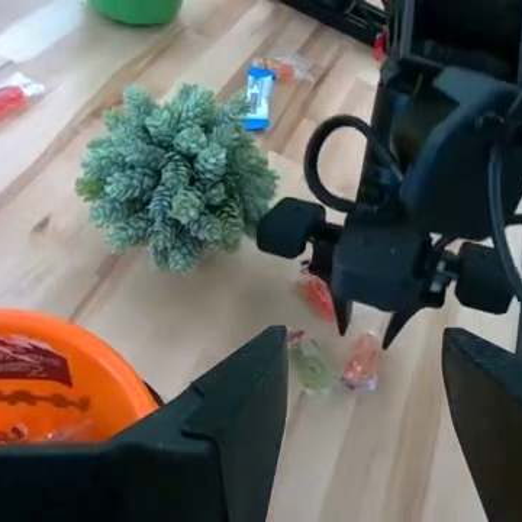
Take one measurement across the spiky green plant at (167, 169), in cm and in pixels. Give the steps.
Physical span: about 13.0 cm
Endpoints: (97, 139), (266, 211)
Span in pixels = sqrt((266 - 97)^2 + (211 - 139)^2) = 184 px
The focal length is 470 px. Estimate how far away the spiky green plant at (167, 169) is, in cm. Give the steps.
Distance = focal length * physical span / span in pixels = 470 * 13.0 / 184 = 33.2 cm
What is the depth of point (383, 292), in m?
0.28
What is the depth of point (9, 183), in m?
0.41
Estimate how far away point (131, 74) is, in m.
0.52
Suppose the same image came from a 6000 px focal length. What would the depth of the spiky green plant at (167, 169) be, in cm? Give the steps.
Distance = focal length * physical span / span in pixels = 6000 * 13.0 / 184 = 423.9 cm
